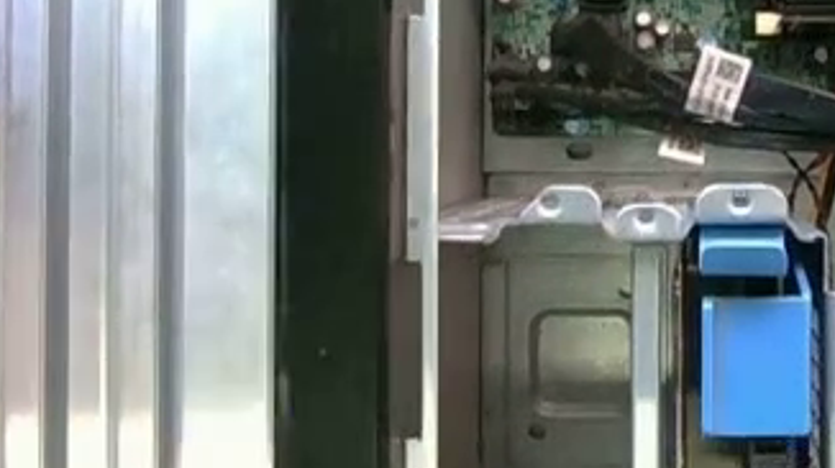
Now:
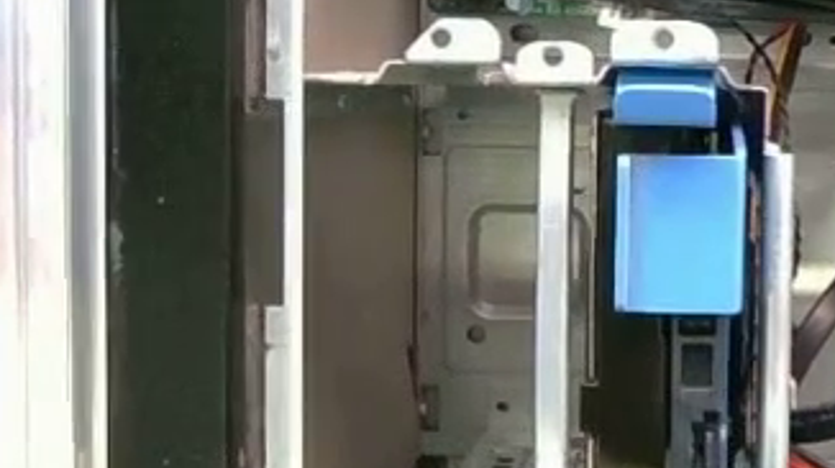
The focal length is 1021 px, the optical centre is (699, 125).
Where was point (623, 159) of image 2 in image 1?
[707, 303]
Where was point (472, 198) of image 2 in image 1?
[533, 303]
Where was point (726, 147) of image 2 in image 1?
[791, 287]
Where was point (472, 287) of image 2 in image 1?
[533, 387]
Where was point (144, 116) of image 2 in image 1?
[308, 282]
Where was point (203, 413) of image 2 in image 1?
out of view
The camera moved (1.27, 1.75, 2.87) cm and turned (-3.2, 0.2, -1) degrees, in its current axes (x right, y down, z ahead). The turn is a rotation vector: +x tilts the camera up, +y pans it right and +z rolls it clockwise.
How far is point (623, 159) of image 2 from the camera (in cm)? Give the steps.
Match in image 1: (707, 303)
Lens distortion: small
Corrected for the turn = (707, 303) rotated by (3.2, -0.2, 1) degrees = (701, 245)
Disparity in y = 245 - 159 = 86 px
Pixels from centre = 245 - 125 = 120 px
Depth = (focal length × move down - pixels from centre × move ahead) / disparity = (1021 × 1.75 - 120 × 2.87) / 86 = (1786.75 - 344.4) / 86 = 1442.35 / 86 = 16.8 cm
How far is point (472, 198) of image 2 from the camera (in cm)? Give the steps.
Match in image 1: (533, 303)
Lens distortion: small
Corrected for the turn = (533, 303) rotated by (3.2, -0.2, 1) degrees = (528, 242)
Disparity in x = 528 - 472 = 56 px
Pixels from centre = 528 - 699 = -171 px
Depth = (focal length × move right - pixels from centre × move ahead) / disparity = (1021 × 1.27 - (-171) × 2.87) / 56 = (1296.67 - (-490.77)) / 56 = 1787.44 / 56 = 31.9 cm
